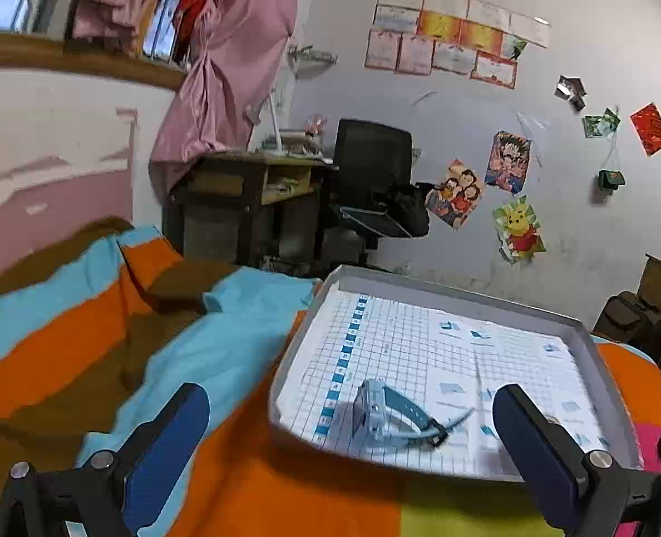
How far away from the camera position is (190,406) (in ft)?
0.305

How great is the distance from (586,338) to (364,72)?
6.587 ft

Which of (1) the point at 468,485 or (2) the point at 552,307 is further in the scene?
(2) the point at 552,307

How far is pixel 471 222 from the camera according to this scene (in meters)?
1.975

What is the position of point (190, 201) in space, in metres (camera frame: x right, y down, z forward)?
(-0.465, -0.225, 1.059)

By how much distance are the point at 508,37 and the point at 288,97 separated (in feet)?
4.799

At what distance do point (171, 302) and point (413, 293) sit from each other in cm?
44.4

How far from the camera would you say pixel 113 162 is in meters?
0.802

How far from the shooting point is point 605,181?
1610 mm

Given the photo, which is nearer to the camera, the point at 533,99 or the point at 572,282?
the point at 533,99

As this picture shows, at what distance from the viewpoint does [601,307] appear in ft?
6.137

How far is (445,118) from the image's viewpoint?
1.843 metres

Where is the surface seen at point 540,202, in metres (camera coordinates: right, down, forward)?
(1.303, -0.432, 1.831)

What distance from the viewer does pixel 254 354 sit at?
397 millimetres

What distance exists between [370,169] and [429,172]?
0.425 m

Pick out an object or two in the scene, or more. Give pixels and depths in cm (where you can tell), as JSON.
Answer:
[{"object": "grey tray", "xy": [604, 378], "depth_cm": 28.6}, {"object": "desk", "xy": [245, 196], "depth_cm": 101.7}, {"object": "blue watch", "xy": [389, 415]}]

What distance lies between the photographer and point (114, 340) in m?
0.502

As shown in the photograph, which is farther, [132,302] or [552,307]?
[552,307]
